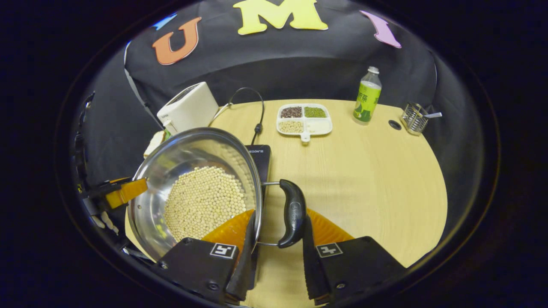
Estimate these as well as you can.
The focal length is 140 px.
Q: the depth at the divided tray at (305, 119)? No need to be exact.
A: It's about 38cm away.
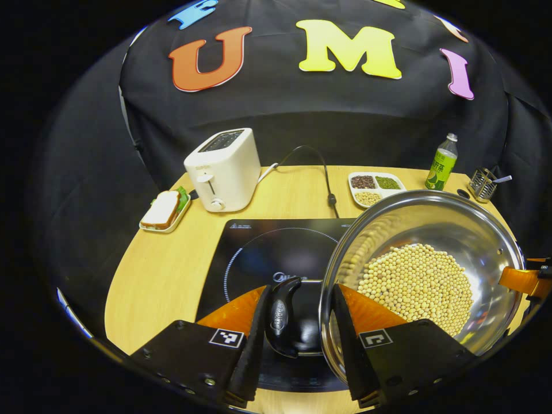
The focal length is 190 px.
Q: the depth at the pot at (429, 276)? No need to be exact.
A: It's about 15cm away.
